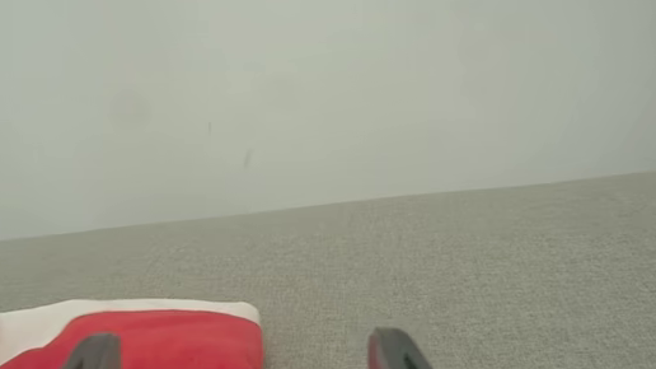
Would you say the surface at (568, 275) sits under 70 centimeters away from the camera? yes
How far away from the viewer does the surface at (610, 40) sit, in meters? About 0.616 meters from the camera.
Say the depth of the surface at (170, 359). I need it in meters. Close to 0.235 meters.
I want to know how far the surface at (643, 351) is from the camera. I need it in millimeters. Depth: 269 millimeters.
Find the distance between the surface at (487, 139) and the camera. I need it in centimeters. 64.3 centimeters from the camera.
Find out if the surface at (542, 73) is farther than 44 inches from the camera no
